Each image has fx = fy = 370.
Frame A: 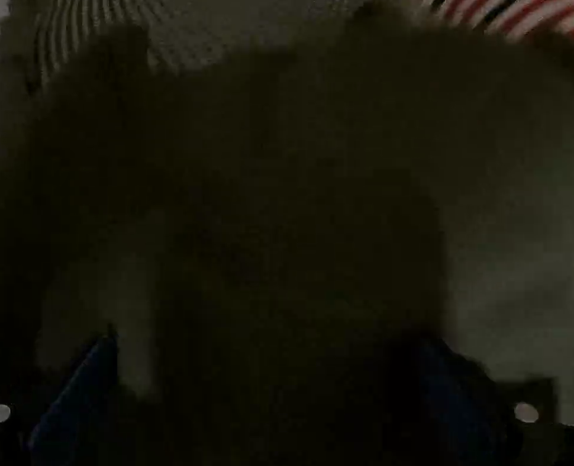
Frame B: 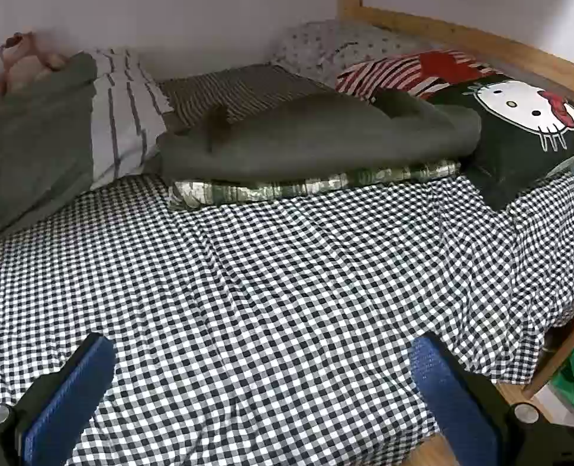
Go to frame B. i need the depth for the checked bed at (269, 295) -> 45.2 cm
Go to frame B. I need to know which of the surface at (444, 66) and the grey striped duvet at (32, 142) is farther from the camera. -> the surface at (444, 66)
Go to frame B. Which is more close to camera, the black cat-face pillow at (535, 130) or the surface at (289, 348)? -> the surface at (289, 348)
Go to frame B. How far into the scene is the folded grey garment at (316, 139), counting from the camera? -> 59.7 cm
